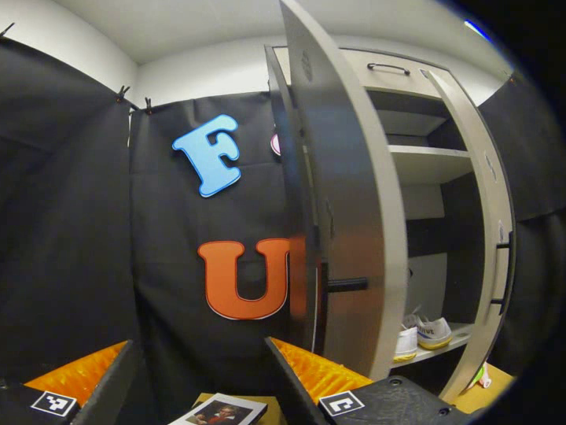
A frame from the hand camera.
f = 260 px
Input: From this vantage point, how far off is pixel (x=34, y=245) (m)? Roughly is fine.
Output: 0.38 m
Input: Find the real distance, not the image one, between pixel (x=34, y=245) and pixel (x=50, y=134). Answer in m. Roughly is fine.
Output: 0.37 m
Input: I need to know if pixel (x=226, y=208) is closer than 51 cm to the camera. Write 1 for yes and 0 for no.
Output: 0
